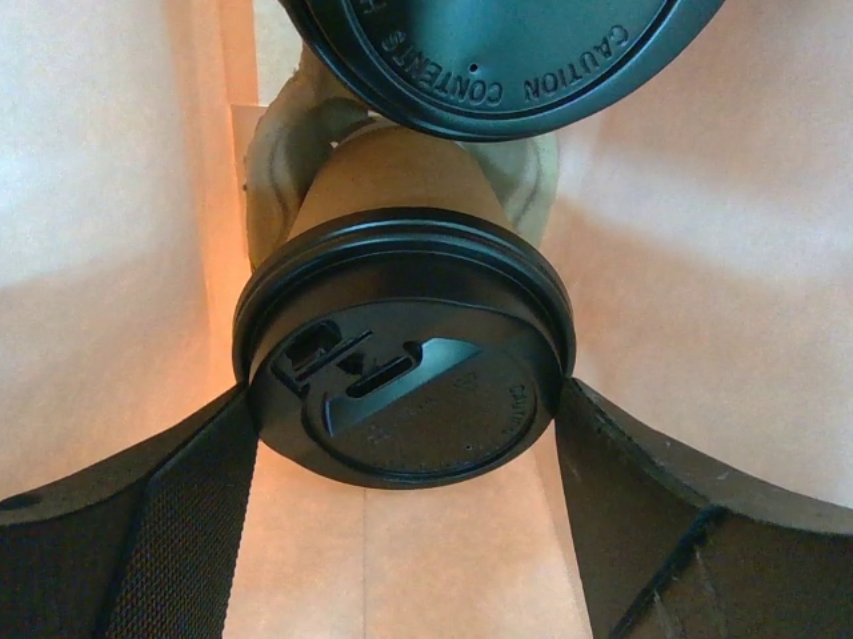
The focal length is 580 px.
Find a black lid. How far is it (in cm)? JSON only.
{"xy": [404, 340], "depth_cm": 12.1}
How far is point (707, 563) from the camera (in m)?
0.072
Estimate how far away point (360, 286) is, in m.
0.117
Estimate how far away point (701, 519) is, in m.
0.073
